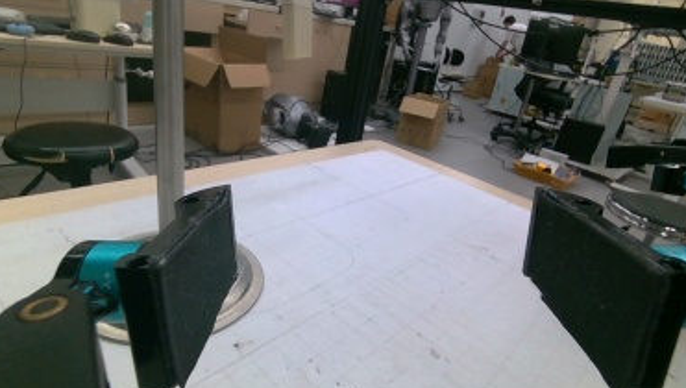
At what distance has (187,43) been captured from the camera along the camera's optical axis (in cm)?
261.9

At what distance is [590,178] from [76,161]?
3.31m

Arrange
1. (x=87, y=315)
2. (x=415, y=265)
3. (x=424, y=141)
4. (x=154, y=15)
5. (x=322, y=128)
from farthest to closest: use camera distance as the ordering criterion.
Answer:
1. (x=424, y=141)
2. (x=322, y=128)
3. (x=415, y=265)
4. (x=154, y=15)
5. (x=87, y=315)

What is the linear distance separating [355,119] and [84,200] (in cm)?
122.5

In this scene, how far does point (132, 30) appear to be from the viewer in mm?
1575

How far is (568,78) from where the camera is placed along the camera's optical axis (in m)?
3.31

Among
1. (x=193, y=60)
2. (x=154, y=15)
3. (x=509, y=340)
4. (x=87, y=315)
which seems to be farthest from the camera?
(x=193, y=60)

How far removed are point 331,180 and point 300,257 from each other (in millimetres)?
209

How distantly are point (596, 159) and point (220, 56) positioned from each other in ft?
9.65

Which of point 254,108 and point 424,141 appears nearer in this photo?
point 254,108

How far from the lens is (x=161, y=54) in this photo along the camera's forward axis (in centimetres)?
25.9

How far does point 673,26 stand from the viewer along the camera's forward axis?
90.1 centimetres

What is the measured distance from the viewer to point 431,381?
11.03 inches

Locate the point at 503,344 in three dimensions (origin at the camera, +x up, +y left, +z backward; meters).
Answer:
(-0.123, -0.131, -0.327)

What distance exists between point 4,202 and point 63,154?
730 mm

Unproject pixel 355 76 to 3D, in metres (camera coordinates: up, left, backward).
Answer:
(0.444, -0.049, -1.514)

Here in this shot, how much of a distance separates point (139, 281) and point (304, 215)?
407 mm

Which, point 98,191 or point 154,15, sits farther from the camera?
point 98,191

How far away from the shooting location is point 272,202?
49.1cm

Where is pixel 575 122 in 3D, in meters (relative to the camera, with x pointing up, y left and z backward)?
(0.564, -1.847, -3.159)

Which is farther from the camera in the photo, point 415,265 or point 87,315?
point 415,265

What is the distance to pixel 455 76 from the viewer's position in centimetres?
410.6

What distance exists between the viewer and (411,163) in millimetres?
713
